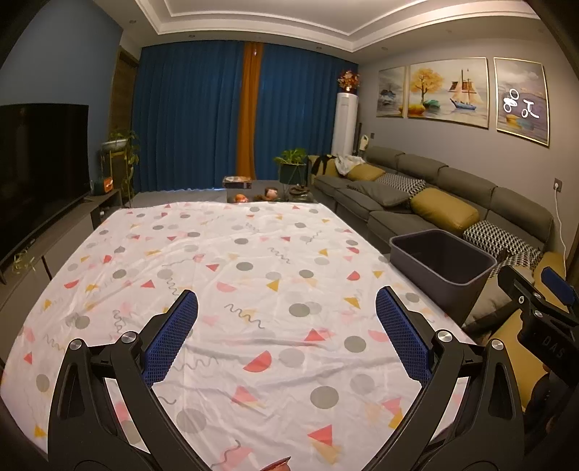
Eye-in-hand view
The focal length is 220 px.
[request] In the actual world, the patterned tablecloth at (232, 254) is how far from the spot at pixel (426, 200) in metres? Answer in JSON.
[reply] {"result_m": 1.80}
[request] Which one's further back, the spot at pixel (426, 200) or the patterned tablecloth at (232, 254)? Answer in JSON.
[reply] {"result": "spot at pixel (426, 200)"}
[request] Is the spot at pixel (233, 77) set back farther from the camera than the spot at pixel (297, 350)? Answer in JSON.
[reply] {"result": true}
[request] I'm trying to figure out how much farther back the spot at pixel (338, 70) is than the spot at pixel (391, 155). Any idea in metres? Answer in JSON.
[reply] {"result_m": 0.50}
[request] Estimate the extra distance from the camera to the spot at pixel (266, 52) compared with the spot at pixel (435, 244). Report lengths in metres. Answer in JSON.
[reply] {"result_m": 2.01}
